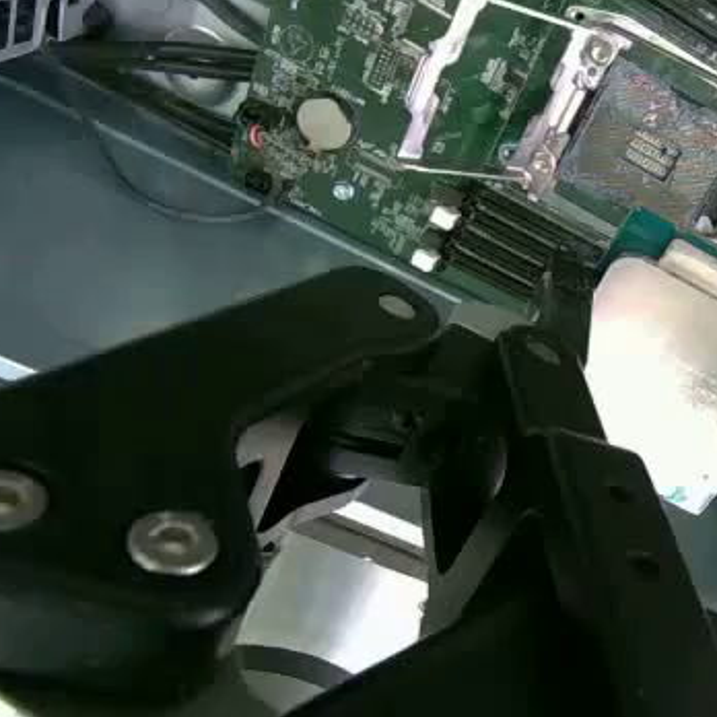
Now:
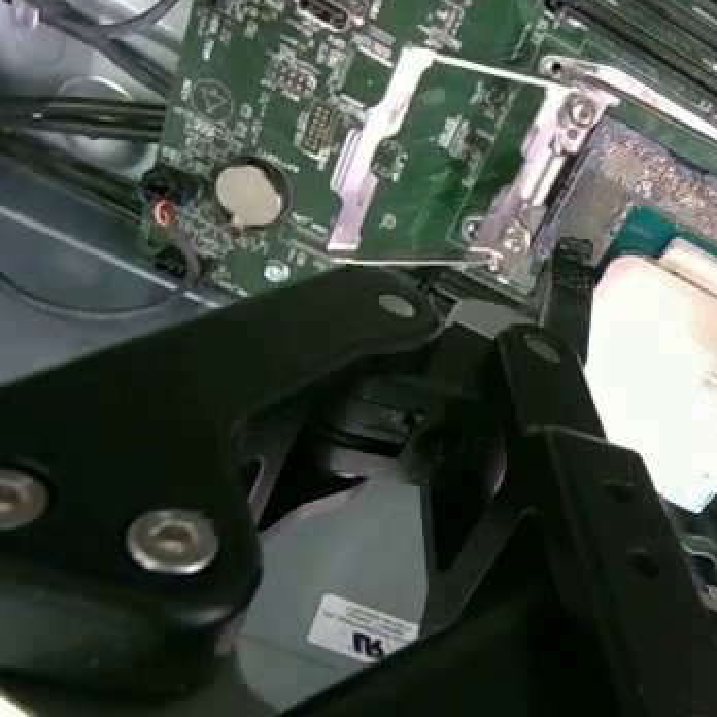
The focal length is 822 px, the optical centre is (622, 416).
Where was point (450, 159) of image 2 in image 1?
[490, 94]
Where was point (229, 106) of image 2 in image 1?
[310, 48]
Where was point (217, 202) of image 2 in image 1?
[297, 130]
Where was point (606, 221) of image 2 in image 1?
[619, 147]
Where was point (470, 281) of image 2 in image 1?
[504, 199]
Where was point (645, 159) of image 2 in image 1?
[652, 94]
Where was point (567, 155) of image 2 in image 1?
[587, 90]
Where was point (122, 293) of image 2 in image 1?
[218, 205]
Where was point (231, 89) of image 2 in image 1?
[313, 34]
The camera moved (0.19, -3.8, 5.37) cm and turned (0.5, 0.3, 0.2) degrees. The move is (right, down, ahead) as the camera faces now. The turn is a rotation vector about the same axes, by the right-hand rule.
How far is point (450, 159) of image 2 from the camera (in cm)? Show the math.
Same point in image 1: (490, 94)
Lens distortion: small
Without the rotation = (490, 94) rotated by (-0.5, -0.3, -0.2) degrees = (485, 102)
Parallax in y = 102 - 159 = -57 px
Pixels from centre = 102 - 416 = -314 px
Depth = (focal length · move down - pixels from centre · move ahead) / parallax = (822 · (-3.8) - (-314) · 5.37) / (-57) = (-3123.6 - (-1686.18)) / (-57) = -1437.42 / (-57) = 25.2 cm
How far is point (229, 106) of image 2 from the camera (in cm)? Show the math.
Same point in image 1: (310, 48)
Lens distortion: small
Without the rotation = (310, 48) rotated by (-0.5, -0.3, -0.2) degrees = (305, 57)
Parallax in x = 305 - 229 = 76 px
Pixels from centre = 305 - 622 = -317 px
Depth = (focal length · move right - pixels from centre · move ahead) / parallax = (822 · 0.19 - (-317) · 5.37) / 76 = (156.18 - (-1702.29)) / 76 = 1858.47 / 76 = 24.5 cm
